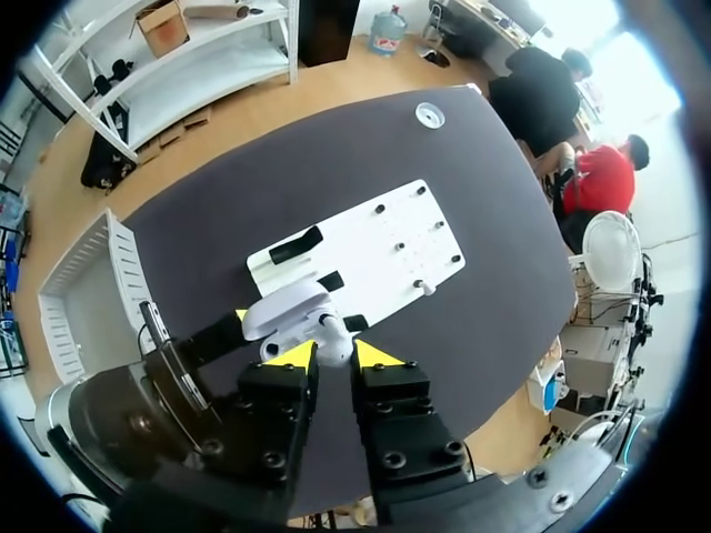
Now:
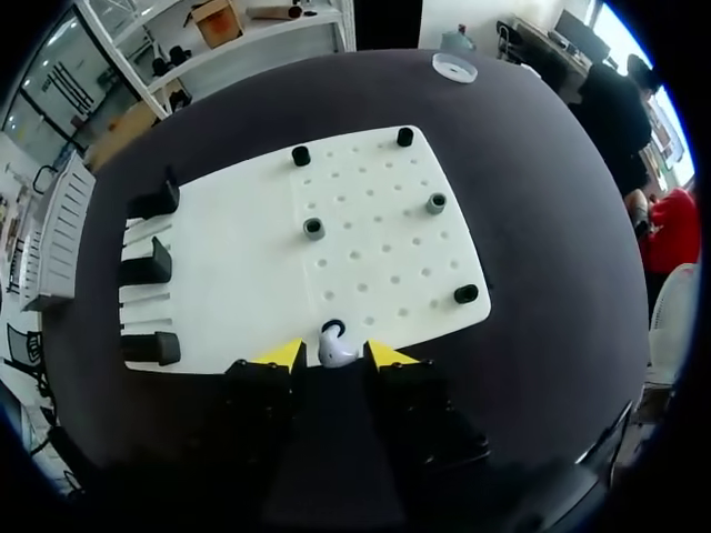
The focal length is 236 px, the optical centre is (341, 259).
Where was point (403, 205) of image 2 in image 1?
[427, 227]
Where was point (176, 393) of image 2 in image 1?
hidden
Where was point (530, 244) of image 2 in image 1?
[477, 230]
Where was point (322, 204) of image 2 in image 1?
[396, 233]
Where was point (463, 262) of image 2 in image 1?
[452, 246]
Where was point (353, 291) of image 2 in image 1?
[419, 267]
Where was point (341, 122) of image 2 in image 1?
[384, 179]
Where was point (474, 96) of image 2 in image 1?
[446, 140]
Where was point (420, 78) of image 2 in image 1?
[410, 129]
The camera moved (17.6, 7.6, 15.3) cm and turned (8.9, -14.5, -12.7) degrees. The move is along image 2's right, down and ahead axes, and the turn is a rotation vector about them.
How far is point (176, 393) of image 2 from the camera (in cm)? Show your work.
Match in image 1: hidden, so can't triangulate
Estimated depth ≈ 12.5 cm
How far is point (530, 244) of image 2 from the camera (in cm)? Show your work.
Match in image 1: (477, 230)
Lens distortion: too large to triangulate
Estimated depth ≈ 14.2 cm
